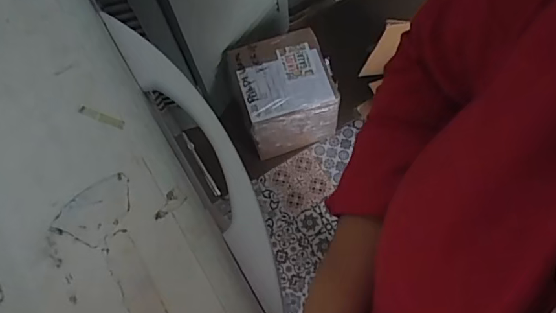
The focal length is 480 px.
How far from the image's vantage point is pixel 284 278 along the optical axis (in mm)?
1227

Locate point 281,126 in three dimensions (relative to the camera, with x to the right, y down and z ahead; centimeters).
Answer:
(1.0, -7.3, 116.3)

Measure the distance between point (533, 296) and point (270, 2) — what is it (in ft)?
3.896

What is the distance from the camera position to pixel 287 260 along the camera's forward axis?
1246 mm

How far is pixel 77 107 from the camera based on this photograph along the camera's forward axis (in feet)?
1.317

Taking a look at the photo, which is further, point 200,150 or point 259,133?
point 259,133

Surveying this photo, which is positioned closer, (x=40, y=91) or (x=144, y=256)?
(x=144, y=256)

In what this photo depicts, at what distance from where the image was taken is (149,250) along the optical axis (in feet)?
1.164

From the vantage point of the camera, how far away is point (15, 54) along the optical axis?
42.1 centimetres

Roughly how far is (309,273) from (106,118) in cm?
92.3

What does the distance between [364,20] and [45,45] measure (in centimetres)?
138.0

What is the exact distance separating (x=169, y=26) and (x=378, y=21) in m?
0.957

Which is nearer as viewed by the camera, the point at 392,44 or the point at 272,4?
the point at 392,44

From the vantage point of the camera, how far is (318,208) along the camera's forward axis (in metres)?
1.287

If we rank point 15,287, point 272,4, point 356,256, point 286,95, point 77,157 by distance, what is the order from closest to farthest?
1. point 356,256
2. point 15,287
3. point 77,157
4. point 286,95
5. point 272,4

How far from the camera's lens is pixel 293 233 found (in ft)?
4.171

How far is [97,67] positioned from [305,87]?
76.6cm

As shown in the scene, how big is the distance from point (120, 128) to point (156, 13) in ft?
1.966

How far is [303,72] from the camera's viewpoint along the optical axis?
3.793 feet

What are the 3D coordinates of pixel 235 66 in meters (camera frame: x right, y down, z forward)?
(-0.102, -0.222, 1.169)

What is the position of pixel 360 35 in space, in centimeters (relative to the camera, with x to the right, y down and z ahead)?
(30.1, -44.0, 170.2)

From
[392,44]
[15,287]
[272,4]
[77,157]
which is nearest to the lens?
[15,287]

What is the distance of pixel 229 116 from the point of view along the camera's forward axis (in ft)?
4.304
